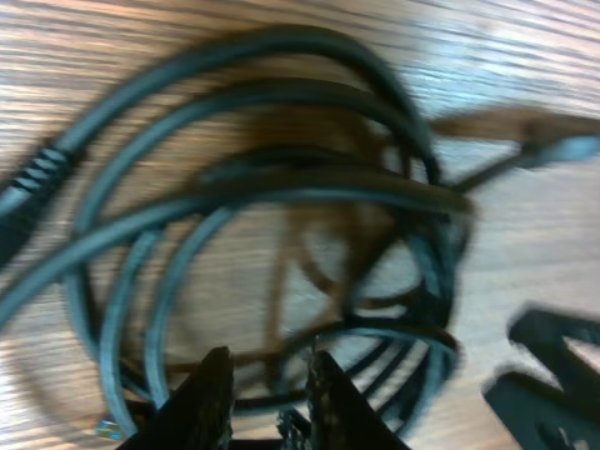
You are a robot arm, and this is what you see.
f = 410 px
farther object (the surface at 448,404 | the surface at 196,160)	The surface at 448,404.
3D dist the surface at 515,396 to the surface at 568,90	0.108 meters.
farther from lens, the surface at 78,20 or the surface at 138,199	The surface at 138,199.
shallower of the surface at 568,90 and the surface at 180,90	The surface at 180,90.
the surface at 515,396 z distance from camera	0.122 meters.
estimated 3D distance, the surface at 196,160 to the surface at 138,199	0.018 meters.
